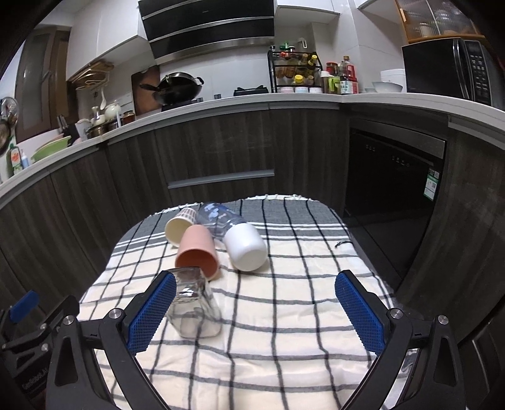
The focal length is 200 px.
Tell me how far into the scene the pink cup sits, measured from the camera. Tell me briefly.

29.6 cm from the camera.

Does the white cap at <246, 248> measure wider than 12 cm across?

no

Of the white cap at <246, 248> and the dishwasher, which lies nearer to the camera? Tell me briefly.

The nearer one is the white cap.

